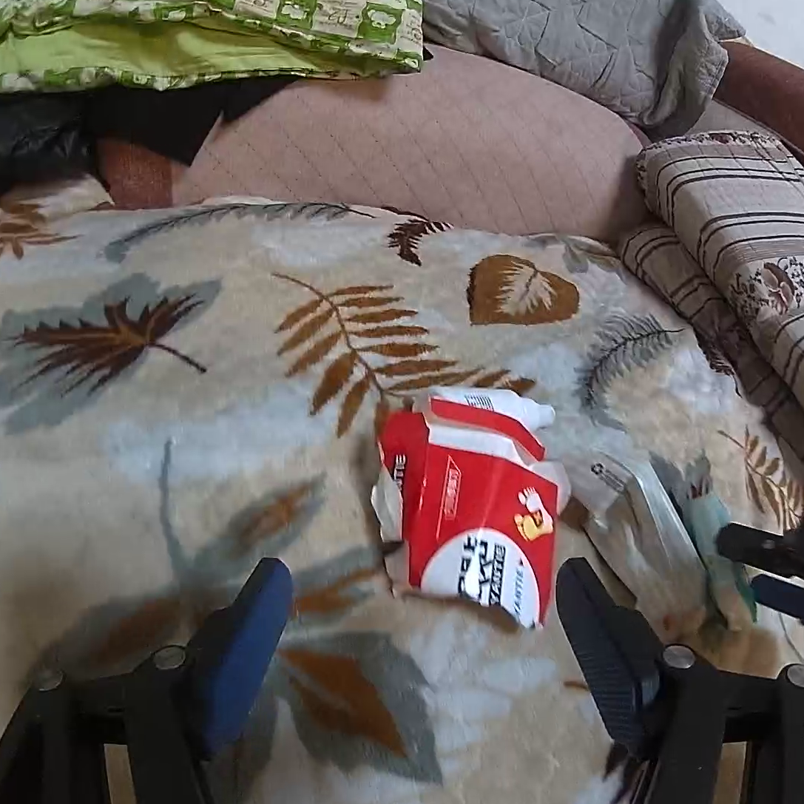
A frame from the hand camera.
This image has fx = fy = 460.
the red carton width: 8.3 centimetres
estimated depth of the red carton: 17.6 centimetres
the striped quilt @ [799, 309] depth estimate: 36.7 centimetres
